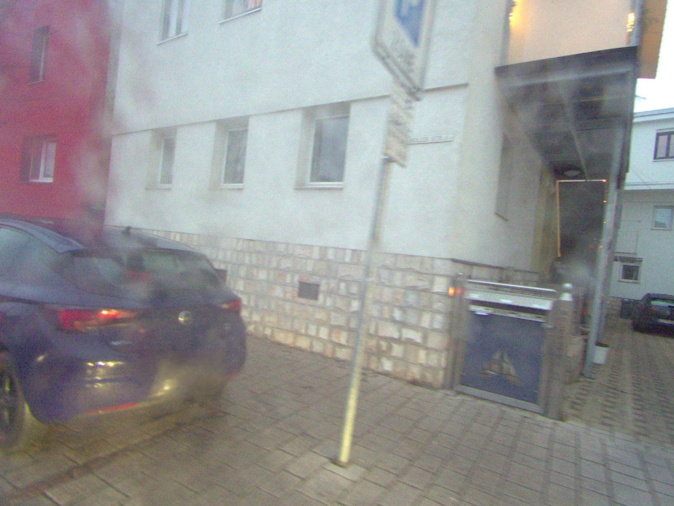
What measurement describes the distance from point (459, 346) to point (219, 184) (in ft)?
16.0

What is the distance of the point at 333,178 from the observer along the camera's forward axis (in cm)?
615

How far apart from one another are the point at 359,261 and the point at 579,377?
12.7ft

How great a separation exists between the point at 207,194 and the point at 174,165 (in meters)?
2.06

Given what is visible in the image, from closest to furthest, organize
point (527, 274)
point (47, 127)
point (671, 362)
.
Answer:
point (527, 274) → point (671, 362) → point (47, 127)

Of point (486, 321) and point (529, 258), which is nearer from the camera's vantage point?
point (486, 321)

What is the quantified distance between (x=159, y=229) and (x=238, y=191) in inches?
87.8

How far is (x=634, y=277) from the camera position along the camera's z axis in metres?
21.4

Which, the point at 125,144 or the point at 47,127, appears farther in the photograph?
the point at 47,127

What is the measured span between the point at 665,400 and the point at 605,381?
0.76 m

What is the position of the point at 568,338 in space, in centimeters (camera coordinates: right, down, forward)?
(237, 85, 430)

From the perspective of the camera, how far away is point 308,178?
250 inches

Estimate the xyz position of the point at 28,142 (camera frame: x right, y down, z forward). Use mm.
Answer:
(-8448, -2910, 11259)

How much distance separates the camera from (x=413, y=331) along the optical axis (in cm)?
502

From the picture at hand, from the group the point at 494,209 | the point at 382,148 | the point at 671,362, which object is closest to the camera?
the point at 382,148

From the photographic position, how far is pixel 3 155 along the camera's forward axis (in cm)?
1175

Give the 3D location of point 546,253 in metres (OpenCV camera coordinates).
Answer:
(5.39, 0.02, 10.81)

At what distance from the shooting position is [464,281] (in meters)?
4.94

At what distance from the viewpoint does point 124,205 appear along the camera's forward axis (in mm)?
8775

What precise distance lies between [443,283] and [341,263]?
144 cm

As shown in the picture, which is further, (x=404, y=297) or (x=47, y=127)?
(x=47, y=127)

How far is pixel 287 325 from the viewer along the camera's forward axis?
607 cm

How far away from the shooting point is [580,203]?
10.9 meters
